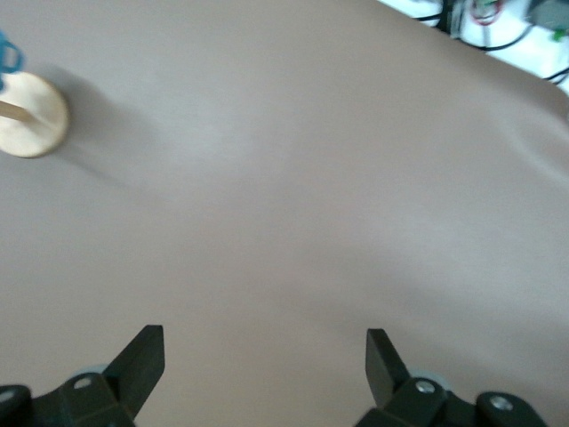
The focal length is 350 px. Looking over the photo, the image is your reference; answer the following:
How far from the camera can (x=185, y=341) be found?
1.886 feet

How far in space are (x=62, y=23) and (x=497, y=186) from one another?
0.737 metres

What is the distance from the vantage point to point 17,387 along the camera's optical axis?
102 mm

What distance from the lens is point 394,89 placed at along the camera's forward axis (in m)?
0.541

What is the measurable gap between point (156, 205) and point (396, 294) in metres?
0.419

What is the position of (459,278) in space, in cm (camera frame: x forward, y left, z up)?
(56.4, -28.3, -10.1)

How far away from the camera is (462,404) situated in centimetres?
10.5

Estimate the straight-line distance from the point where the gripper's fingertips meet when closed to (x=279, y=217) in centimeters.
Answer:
39.9

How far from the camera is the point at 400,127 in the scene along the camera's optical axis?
0.546 meters

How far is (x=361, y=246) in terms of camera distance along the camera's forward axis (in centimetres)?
56.1

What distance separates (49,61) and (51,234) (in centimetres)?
27.5

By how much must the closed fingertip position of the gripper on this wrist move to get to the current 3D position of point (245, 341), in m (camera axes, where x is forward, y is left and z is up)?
(0.410, 0.059, -0.144)

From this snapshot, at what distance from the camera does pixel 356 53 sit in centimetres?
53.7

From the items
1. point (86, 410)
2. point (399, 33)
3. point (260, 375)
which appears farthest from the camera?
point (260, 375)

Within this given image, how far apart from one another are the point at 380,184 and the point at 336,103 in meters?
0.147

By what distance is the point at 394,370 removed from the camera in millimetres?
116

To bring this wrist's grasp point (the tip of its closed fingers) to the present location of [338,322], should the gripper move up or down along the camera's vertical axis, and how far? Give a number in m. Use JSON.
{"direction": "down", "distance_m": 0.112}

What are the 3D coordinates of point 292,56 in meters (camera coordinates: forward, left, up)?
(0.538, -0.009, 0.252)

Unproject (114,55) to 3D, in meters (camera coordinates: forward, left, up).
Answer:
(0.539, 0.273, 0.255)

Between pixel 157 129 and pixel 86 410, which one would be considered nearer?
pixel 86 410

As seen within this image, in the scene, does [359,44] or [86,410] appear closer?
[86,410]

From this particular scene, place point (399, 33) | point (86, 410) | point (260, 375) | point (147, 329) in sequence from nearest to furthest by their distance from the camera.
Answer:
point (86, 410) → point (147, 329) → point (399, 33) → point (260, 375)

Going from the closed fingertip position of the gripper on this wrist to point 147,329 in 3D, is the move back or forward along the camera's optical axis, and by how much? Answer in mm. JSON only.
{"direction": "back", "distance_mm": 21}

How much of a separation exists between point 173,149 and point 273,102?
17.6cm

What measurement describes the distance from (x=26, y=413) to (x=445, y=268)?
57.4cm

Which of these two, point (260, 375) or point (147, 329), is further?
point (260, 375)

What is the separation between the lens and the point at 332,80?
54.1cm
